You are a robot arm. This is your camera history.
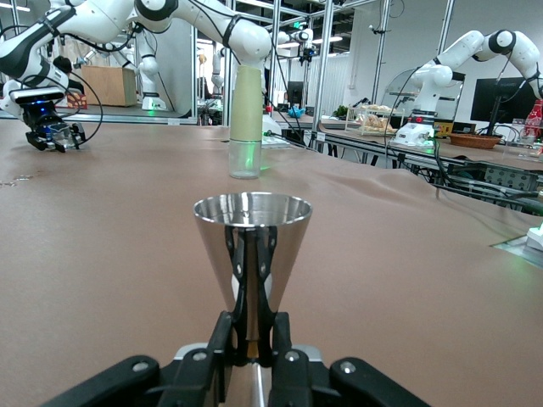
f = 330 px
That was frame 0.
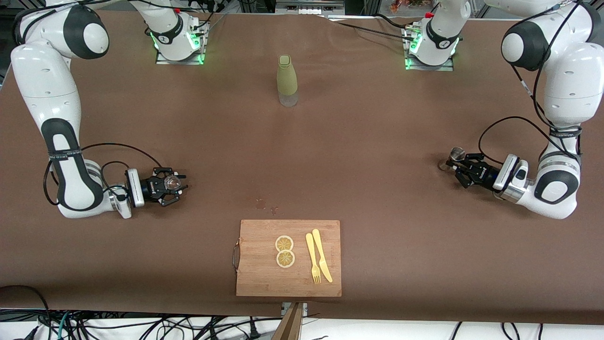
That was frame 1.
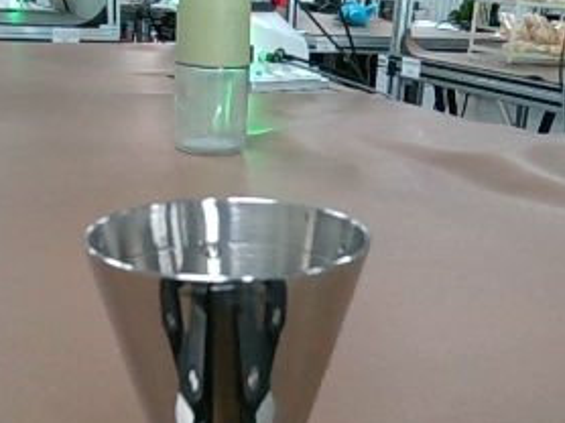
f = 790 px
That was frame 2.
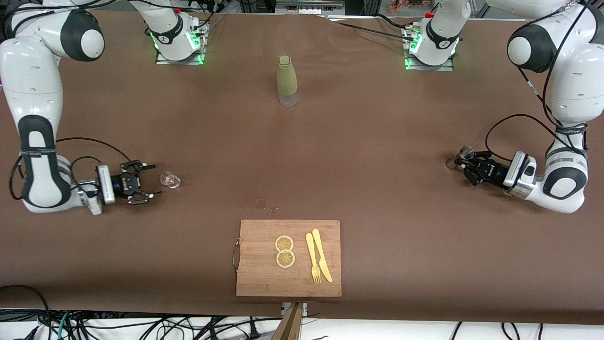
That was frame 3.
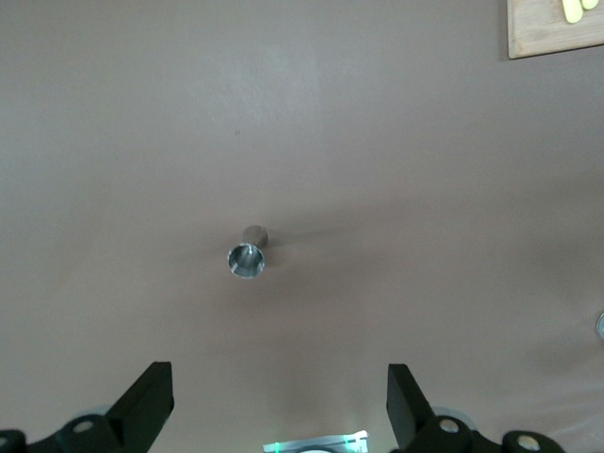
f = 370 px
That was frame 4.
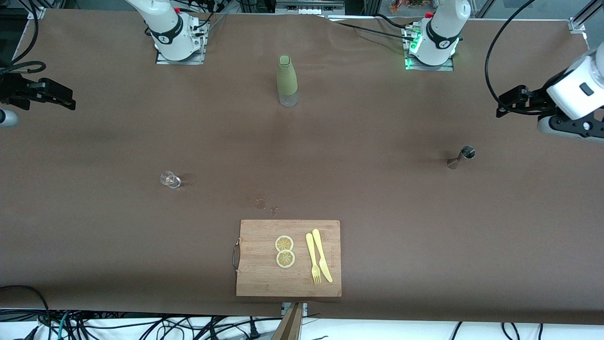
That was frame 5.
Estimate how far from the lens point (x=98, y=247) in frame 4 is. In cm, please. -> 58.1
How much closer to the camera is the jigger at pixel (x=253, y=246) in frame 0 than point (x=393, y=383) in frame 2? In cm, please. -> 23.0
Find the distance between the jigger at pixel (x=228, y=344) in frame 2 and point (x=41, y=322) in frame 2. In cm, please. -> 28.6
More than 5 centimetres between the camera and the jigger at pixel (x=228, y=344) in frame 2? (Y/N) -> Y
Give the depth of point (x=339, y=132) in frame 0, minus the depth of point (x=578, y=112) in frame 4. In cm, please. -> 159.2
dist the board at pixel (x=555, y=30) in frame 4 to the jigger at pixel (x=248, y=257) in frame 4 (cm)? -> 52.8
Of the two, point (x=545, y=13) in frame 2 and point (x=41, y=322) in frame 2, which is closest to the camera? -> point (x=41, y=322) in frame 2
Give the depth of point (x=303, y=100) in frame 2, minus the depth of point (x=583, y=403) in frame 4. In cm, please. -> 44.5
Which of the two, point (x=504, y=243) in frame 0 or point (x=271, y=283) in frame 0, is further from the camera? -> point (x=504, y=243) in frame 0
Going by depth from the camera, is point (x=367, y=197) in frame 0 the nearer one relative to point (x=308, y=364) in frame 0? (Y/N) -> N
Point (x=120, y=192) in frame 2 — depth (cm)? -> 61.1
